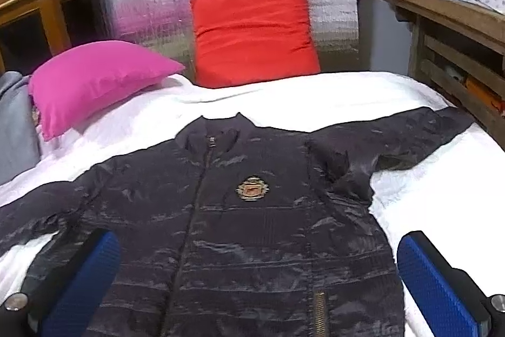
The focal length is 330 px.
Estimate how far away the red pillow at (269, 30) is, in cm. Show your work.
True span ≈ 39.1 cm
Edges: (196, 43), (309, 24)
Span in the image = √((309 − 196)² + (43 − 24)²) = 115 px
Depth = focal length × true span ÷ span in the image = 330 × 39.1 ÷ 115 = 112.2 cm
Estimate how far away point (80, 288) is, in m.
0.08
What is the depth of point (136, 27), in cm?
120.2
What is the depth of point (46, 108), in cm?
69.5
